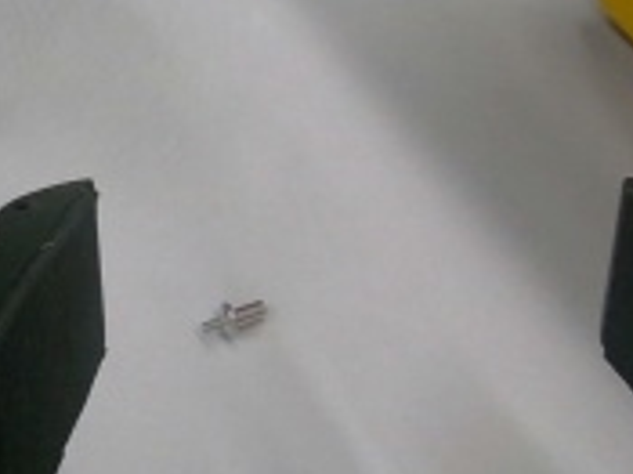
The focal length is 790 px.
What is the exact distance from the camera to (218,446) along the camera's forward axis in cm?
18.6

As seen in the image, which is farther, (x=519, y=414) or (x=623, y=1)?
(x=623, y=1)

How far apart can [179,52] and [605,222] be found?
0.135 metres

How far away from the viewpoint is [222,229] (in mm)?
213

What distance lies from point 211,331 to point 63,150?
0.072 metres

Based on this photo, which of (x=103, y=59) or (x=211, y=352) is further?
(x=103, y=59)

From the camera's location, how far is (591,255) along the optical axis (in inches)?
8.38

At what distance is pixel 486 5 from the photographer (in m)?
0.254

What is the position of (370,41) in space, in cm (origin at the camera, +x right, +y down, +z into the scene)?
(1.7, -6.2, 24.6)

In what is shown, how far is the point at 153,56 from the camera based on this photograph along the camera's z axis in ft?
0.790

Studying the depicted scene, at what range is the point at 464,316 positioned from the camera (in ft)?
0.666

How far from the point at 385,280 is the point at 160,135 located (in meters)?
0.078

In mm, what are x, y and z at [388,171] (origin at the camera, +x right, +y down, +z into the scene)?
(20, -19, 223)

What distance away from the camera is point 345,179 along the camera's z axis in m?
0.221

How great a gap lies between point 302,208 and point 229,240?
22 mm

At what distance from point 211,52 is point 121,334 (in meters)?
0.095

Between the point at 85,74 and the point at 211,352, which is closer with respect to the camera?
the point at 211,352

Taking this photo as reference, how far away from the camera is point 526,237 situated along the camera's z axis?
214mm

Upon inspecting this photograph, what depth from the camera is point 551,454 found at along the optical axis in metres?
0.187

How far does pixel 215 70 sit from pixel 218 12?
2.4cm

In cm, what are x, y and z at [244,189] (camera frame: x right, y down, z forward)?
(-2.0, -1.3, 21.9)
